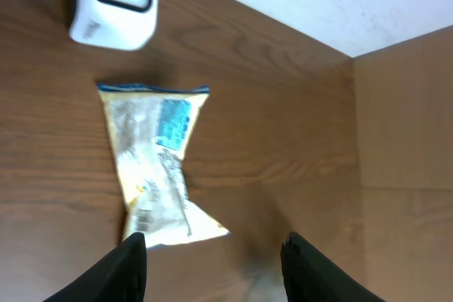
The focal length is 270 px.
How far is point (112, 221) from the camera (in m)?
0.340
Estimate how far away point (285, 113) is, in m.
0.603
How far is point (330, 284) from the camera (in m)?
0.062
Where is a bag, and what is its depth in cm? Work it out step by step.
Location: (155, 164)
Opposite edges: (153, 86), (174, 244)
Size in the image = √((174 − 153)² + (244 − 86)²) = 159 px
Physical size ≈ 20.5 cm
Distance from the camera = focal length × physical size ÷ size in the image = 270 × 20.5 ÷ 159 = 34.8 cm
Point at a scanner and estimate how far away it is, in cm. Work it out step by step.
Location: (114, 20)
Opposite edges: (69, 25), (156, 25)
Size in the image = 156 − 69 = 87 px
Physical size ≈ 9.5 cm
Distance from the camera = focal length × physical size ÷ size in the image = 270 × 9.5 ÷ 87 = 29.5 cm
